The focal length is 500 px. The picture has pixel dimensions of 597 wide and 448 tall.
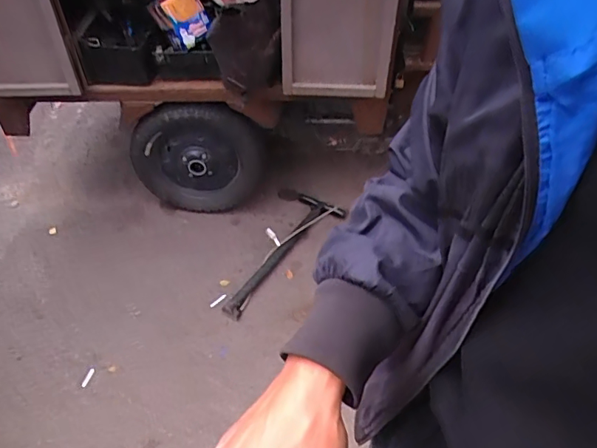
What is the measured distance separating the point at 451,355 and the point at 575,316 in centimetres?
13.5

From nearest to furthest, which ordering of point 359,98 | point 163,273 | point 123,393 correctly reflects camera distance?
1. point 123,393
2. point 359,98
3. point 163,273

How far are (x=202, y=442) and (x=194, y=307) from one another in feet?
1.47

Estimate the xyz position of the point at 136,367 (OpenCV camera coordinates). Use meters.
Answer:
(-0.470, 0.416, 1.454)

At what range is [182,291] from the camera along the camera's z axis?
169.4 centimetres

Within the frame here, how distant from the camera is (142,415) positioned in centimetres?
136.5

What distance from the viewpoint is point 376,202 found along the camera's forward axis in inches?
16.30

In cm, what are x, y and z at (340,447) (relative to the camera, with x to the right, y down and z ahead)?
(2.8, 15.1, 33.9)

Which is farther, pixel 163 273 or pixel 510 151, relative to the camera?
pixel 163 273

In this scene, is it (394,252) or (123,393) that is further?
(123,393)

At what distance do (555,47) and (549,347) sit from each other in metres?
0.15

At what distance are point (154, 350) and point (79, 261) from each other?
46.3 cm

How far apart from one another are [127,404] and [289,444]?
1.20 meters

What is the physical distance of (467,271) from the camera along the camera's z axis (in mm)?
317

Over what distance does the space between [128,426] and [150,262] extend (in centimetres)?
59.3

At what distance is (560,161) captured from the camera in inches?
8.91

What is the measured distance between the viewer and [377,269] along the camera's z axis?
375 mm

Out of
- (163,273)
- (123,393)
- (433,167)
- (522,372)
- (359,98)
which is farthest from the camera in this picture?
(163,273)

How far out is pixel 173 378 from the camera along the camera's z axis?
4.750ft

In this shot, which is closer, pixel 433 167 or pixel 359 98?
pixel 433 167

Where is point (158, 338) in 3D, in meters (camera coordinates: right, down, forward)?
(-0.427, 0.351, 1.532)

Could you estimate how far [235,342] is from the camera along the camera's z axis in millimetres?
1568

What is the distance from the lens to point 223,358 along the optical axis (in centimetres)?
152.5
